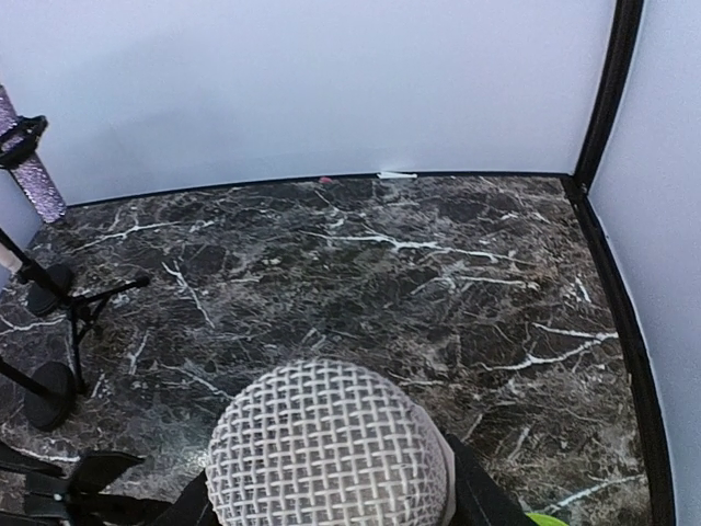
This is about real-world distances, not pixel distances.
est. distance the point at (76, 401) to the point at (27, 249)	0.478 m
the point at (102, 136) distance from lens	0.595 m
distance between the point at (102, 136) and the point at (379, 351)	0.634 m
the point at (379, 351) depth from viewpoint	0.415 m
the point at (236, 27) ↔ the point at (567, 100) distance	0.507 m
